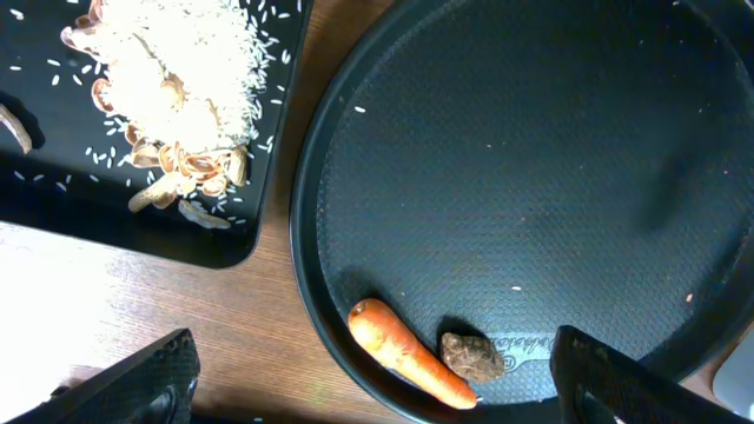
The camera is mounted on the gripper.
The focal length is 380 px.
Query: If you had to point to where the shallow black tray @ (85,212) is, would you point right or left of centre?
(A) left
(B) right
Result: A
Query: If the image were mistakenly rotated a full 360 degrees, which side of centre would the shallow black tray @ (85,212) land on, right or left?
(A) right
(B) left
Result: B
